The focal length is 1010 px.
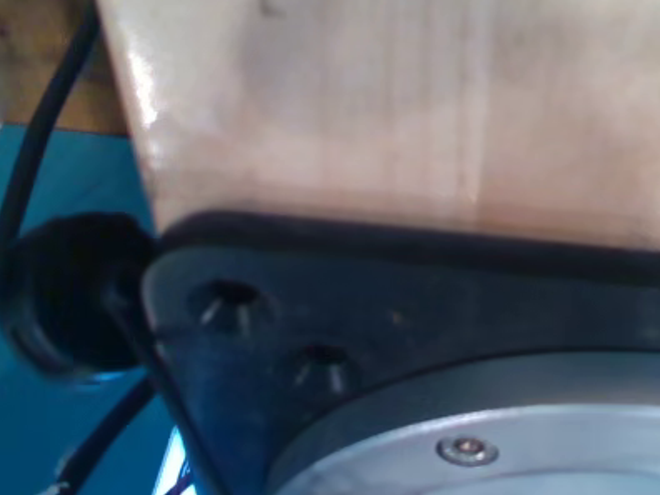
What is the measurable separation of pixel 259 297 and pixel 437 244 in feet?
0.09

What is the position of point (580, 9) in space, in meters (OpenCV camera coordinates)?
(0.026, -0.025, 0.105)

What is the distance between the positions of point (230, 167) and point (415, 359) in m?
0.04

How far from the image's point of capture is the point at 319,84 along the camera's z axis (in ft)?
0.39

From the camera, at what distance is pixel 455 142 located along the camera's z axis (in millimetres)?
121

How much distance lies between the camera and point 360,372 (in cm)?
14.7

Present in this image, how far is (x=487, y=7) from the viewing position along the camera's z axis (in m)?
0.11

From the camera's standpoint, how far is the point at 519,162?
122 millimetres

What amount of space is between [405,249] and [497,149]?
0.063 feet

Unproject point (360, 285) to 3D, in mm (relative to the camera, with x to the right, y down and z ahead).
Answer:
(4, 5, 134)

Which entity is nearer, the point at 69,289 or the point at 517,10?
the point at 517,10

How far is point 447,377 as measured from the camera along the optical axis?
0.437ft

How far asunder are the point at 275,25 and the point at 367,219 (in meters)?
0.03

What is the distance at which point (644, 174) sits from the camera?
121 millimetres

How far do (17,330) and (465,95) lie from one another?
7.2 centimetres

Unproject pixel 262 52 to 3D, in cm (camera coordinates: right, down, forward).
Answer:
(-0.8, -2.2, 11.5)

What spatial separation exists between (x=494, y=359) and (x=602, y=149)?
0.103ft

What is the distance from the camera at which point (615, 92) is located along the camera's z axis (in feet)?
0.37

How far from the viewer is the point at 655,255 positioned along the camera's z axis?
131mm
